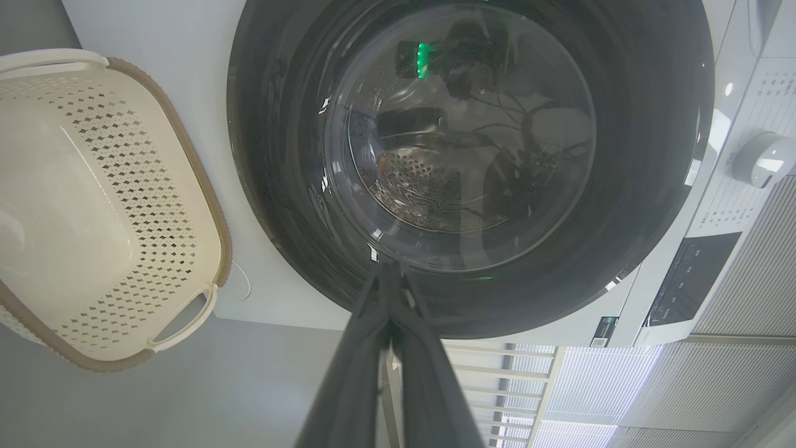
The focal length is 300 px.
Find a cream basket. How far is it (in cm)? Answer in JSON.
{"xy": [114, 235], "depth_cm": 40.3}
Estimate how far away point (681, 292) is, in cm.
36.6
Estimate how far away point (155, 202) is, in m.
0.402
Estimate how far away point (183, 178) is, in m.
0.385
